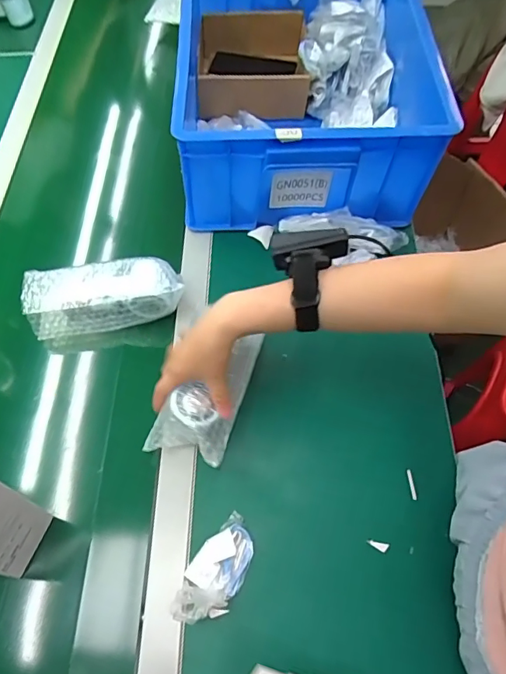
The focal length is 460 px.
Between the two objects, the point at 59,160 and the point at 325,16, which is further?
the point at 59,160

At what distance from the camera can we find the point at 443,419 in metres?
0.546

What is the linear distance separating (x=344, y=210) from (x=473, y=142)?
3.988 feet

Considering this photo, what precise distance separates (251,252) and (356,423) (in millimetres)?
296

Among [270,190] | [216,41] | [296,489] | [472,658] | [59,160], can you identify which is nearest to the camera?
[472,658]

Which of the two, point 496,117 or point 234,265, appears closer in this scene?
point 234,265

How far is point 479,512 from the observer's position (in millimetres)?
435

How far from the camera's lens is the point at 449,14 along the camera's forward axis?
1659 millimetres

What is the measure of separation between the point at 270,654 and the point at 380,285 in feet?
1.251

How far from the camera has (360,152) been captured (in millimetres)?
598

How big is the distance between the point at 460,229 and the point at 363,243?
91.8 cm

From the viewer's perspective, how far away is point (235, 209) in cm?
68.7

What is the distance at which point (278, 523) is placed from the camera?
517 millimetres

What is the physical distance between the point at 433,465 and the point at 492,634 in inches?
7.72

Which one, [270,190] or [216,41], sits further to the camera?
[216,41]

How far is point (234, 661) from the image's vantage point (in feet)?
1.419

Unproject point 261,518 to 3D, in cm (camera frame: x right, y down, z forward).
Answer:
(0.9, 21.0, 51.6)

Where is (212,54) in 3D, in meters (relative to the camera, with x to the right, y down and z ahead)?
(-0.082, -0.527, 0.912)

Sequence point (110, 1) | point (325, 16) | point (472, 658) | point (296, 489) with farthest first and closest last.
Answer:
point (110, 1)
point (325, 16)
point (296, 489)
point (472, 658)

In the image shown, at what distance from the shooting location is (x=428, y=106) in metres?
0.708

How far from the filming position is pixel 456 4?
166.6 cm

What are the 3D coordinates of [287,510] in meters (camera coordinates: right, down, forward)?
(0.039, 0.203, 0.525)

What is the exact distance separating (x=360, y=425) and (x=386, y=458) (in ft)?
0.157
